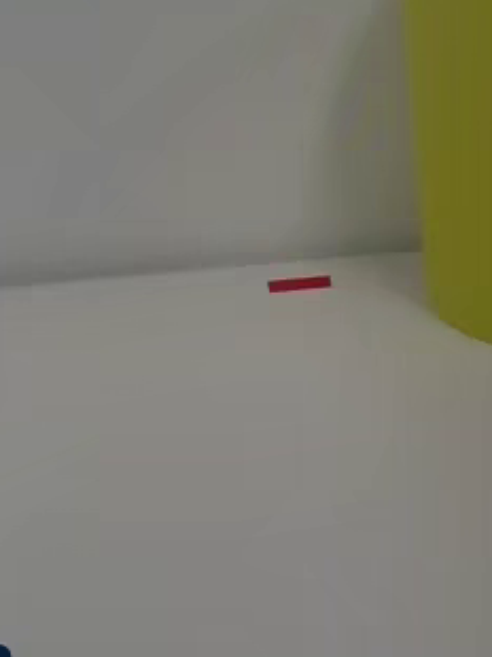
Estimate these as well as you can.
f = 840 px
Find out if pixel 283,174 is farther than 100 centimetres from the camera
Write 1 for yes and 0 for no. 0
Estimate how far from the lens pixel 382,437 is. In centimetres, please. 44.3 centimetres
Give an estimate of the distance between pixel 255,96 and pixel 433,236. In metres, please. 0.167 metres
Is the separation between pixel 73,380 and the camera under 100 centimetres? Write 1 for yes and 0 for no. 1
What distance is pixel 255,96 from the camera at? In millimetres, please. 601 millimetres
